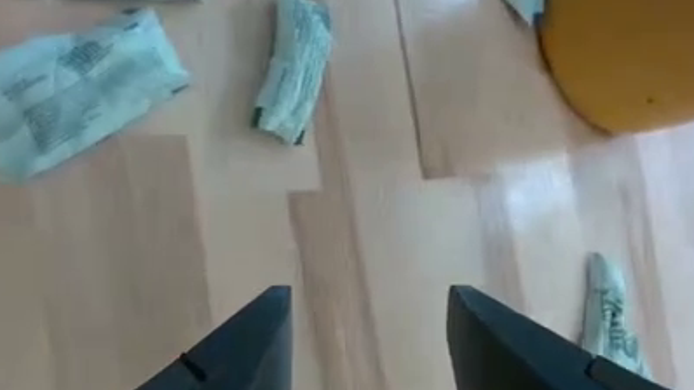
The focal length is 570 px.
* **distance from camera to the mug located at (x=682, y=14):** 21 cm
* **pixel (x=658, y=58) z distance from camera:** 23 cm
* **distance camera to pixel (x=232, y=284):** 17 cm
